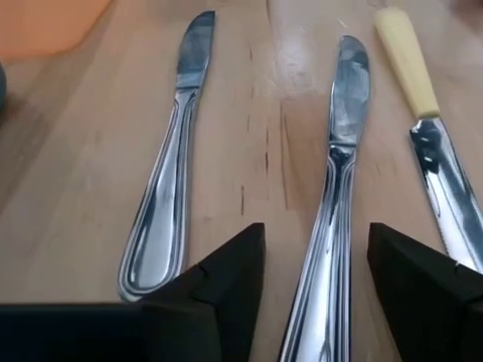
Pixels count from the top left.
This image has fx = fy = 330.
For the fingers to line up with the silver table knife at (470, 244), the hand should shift 49 millimetres right.
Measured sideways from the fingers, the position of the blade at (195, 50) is 61 millimetres left.
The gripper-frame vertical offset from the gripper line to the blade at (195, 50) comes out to 63 millimetres up.
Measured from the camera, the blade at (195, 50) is 177 millimetres away.
